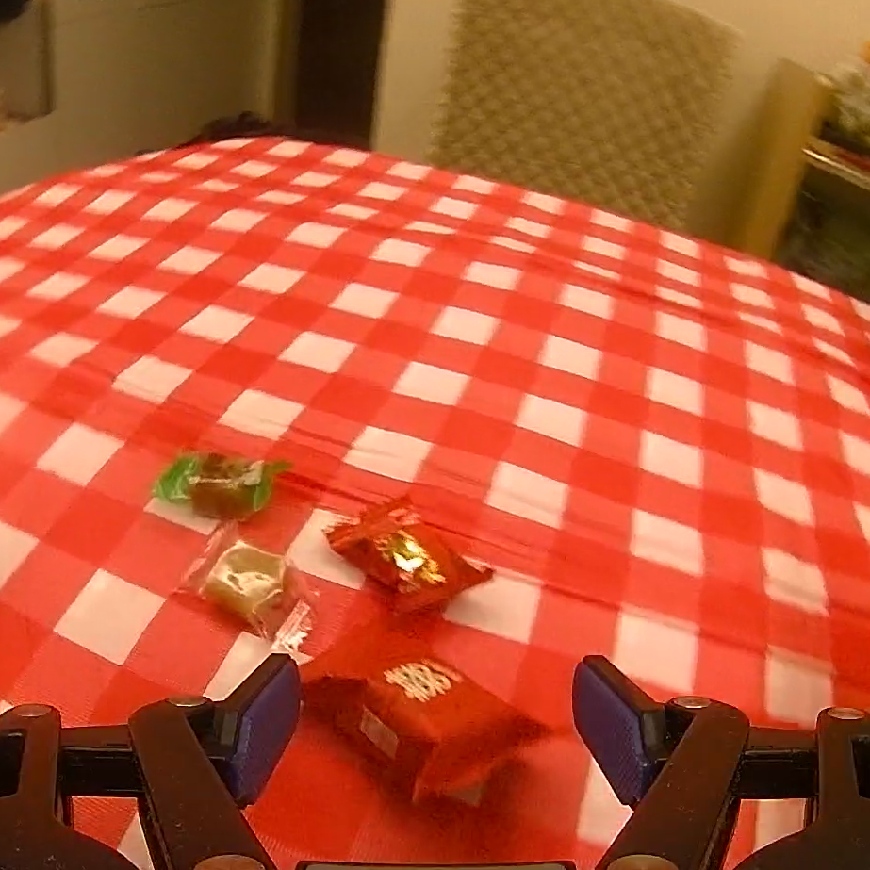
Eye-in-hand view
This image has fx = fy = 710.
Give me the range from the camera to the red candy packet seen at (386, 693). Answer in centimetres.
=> 16.6
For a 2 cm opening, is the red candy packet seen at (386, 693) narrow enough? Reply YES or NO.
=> NO.
